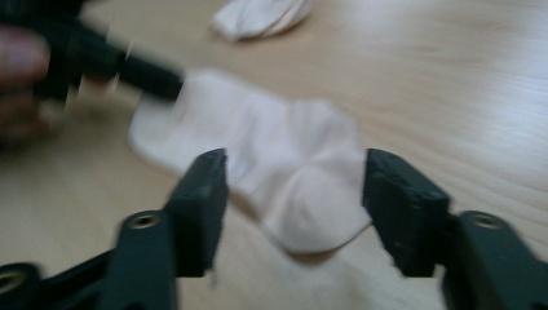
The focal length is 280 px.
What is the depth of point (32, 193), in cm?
18.9
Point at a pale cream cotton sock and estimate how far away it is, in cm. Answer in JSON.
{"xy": [248, 18], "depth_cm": 28.6}
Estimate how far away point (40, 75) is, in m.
0.154
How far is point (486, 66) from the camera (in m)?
0.217
